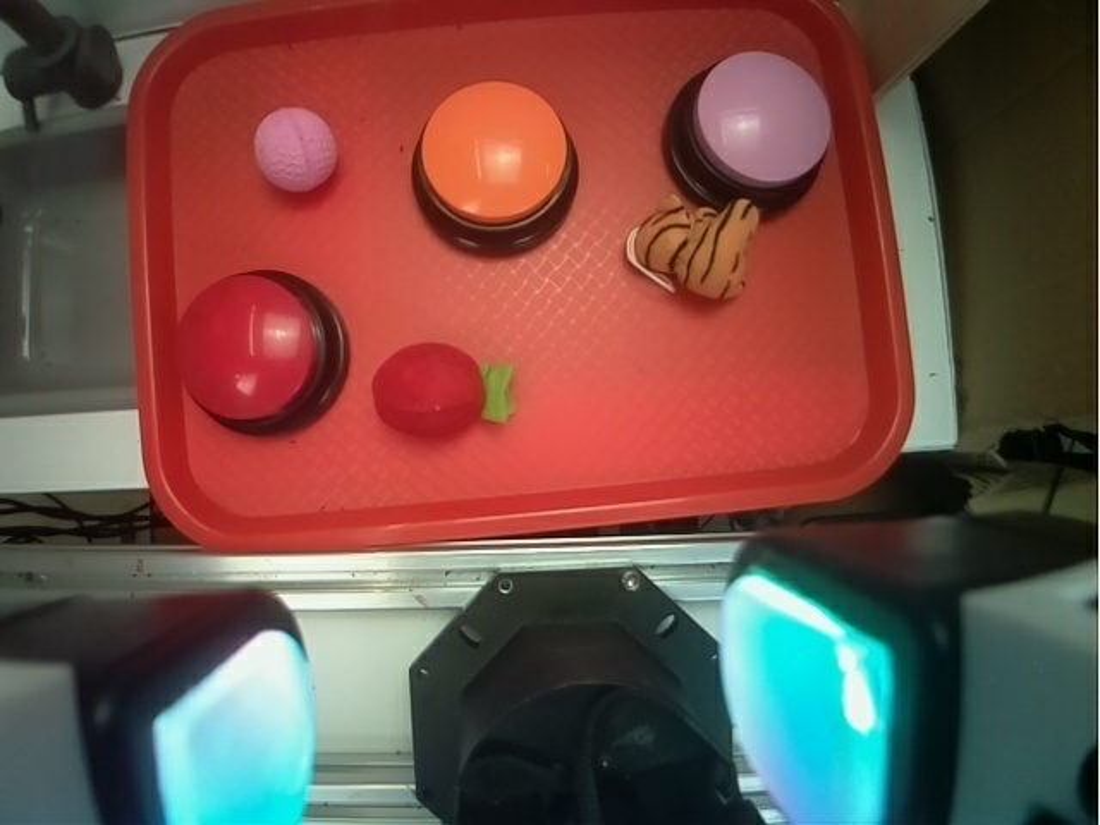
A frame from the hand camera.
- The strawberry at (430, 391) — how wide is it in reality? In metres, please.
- 0.043 m.
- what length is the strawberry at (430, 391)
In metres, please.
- 0.066 m.
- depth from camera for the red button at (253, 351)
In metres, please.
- 0.263 m.
